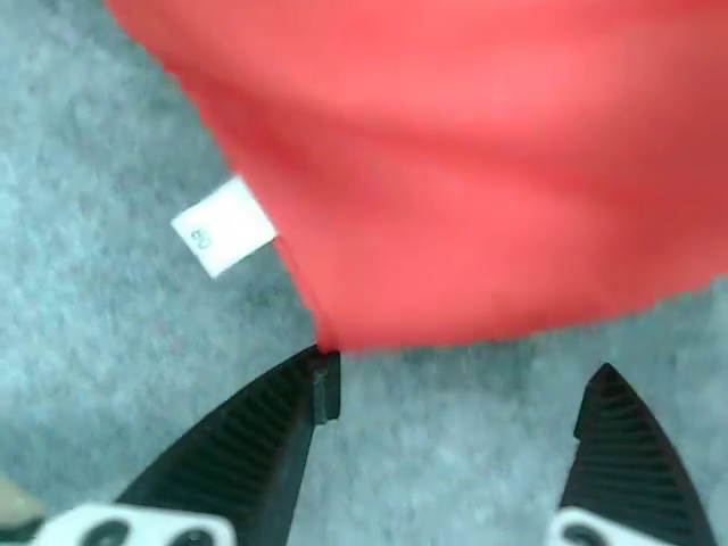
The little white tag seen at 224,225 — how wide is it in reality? 2.2cm.
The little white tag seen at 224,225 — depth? 13.4cm.
